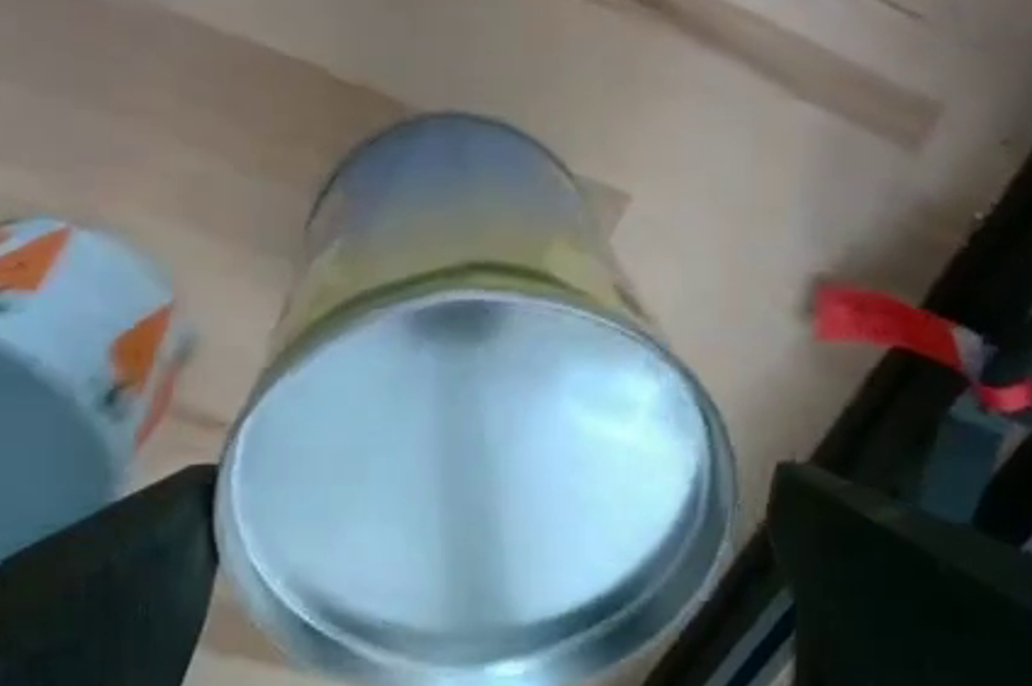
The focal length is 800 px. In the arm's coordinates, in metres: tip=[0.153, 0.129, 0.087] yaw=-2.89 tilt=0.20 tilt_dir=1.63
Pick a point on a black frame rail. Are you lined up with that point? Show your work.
Black frame rail: pixel (984, 276)
Going straight down, the gripper lands at: (518, 508)
Error right in the picture ≈ 0.108 m
Error up in the picture ≈ -0.002 m
Picture right, in the arm's axes = (cos(yaw), sin(yaw)) = (cos(-2.89), sin(-2.89)) = (-0.969, -0.249)
Picture up, in the arm's axes = (-sin(yaw), cos(yaw)) = (0.249, -0.969)
Move = error right · picture right + error up · picture up = 0.108 · (-0.969, -0.249) + (-0.002) · (0.249, -0.969) = (-0.105, -0.025) m
Goal = tip + move = (0.153, 0.129) + (-0.105, -0.025) = (0.048, 0.104) m
Length of the move = √((-0.105)² + (-0.025)²) = 0.108 m
Lined up (within 0.02 m)? 0.108 ≥ 0.02, so no
